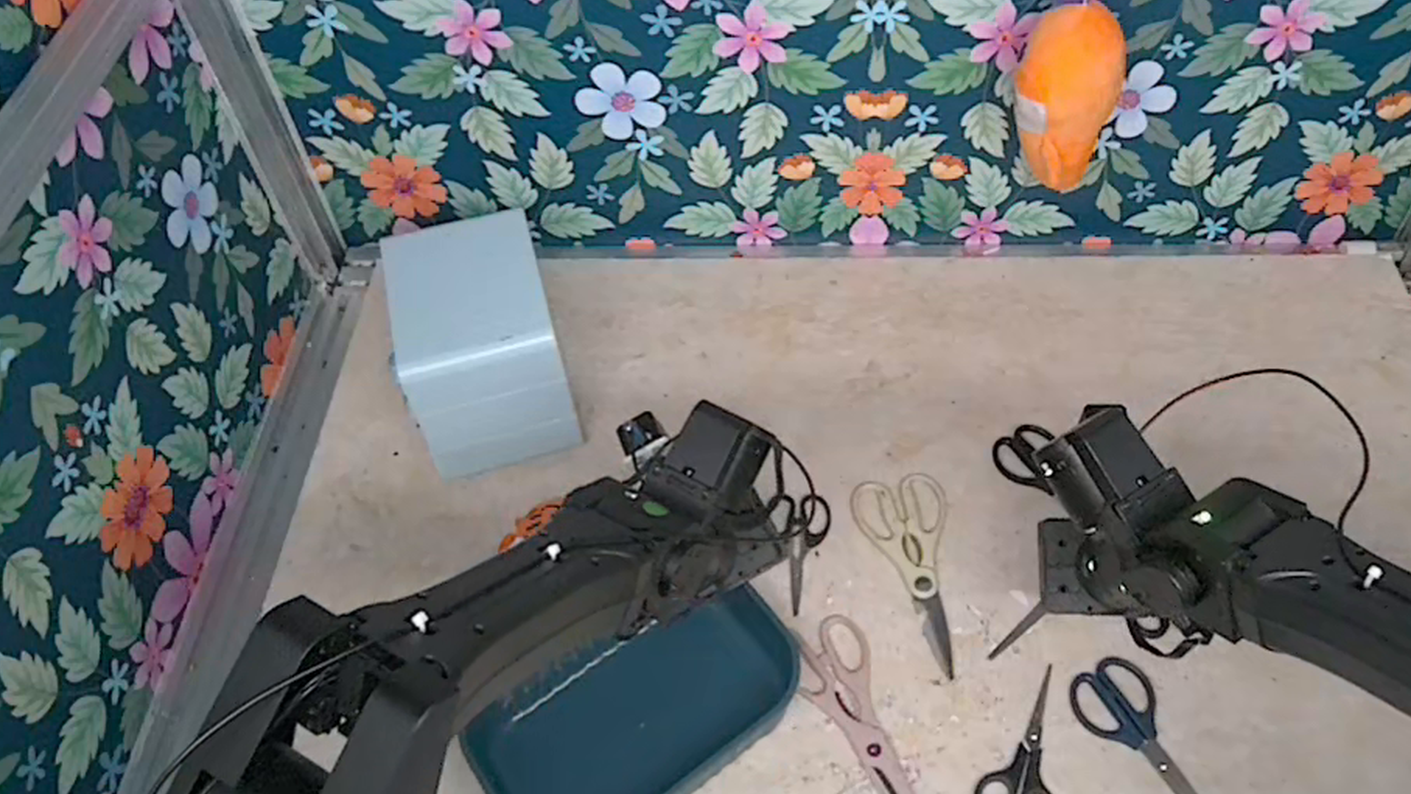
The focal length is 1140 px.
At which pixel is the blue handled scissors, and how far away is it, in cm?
(1114, 698), 90.8 cm
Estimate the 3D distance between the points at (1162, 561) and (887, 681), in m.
0.36
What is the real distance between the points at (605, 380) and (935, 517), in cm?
35.1
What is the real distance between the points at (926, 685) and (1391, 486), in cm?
48.1
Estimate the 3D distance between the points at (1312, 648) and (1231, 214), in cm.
75.4
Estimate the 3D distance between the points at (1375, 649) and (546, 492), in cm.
71.7
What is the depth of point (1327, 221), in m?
1.24
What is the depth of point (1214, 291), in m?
1.21
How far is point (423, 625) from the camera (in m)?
0.51
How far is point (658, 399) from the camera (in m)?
1.11
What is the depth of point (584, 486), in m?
0.68
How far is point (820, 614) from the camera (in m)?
0.97
